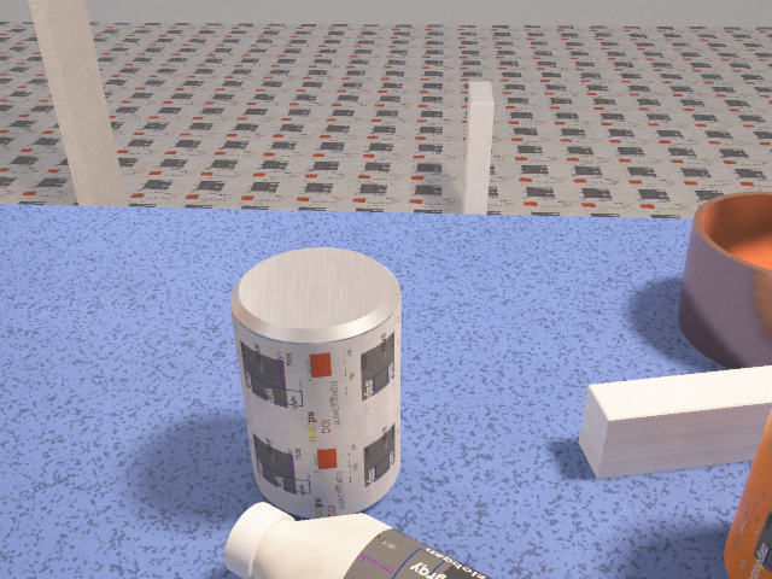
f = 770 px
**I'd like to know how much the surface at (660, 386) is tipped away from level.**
Around 0°

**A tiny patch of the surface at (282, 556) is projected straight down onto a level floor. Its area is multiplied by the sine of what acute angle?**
Around 48°

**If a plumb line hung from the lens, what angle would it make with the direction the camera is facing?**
Around 58°

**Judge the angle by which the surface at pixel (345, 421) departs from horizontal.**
Around 90°

